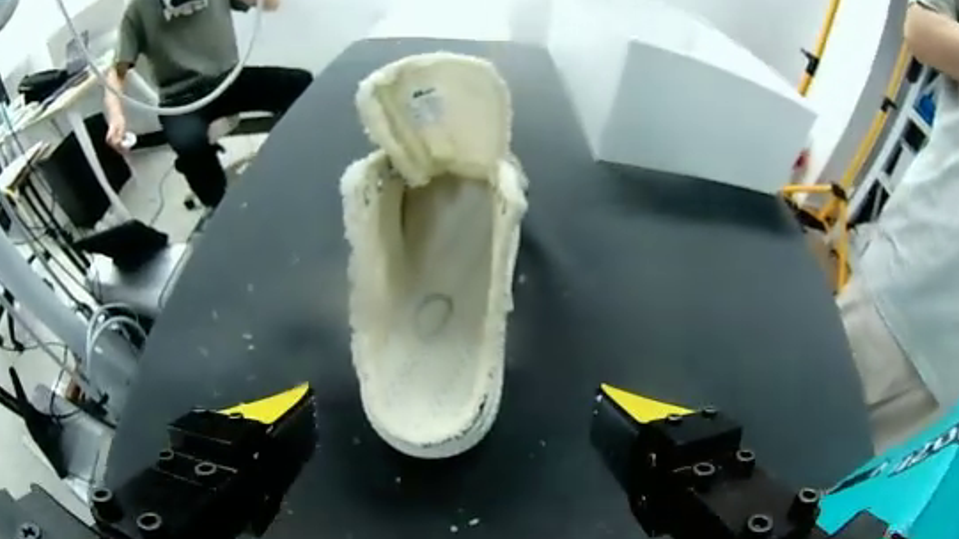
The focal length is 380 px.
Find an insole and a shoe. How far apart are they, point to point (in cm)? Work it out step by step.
Insole: at (435, 328), depth ~ 23.1 cm
Shoe: at (435, 204), depth ~ 28.2 cm
Difference in the image plane ~ 8.5 cm
Depth difference = 28.2 - 23.1 = 5.1 cm
Total distance = sqrt(difference in the image plane**2 + depth difference**2) = sqrt(8.5**2 + 5.1**2) = 9.9 cm
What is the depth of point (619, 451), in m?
0.085
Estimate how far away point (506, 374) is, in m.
0.225
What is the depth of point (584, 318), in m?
0.253
